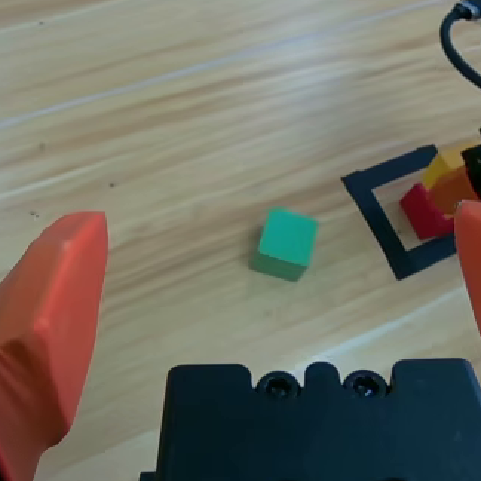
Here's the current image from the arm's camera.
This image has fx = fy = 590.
What width must the gripper clear to close on the green cube seen at [287, 244]? Round it. Reply in plain English. The green cube seen at [287, 244]: about 4 cm.
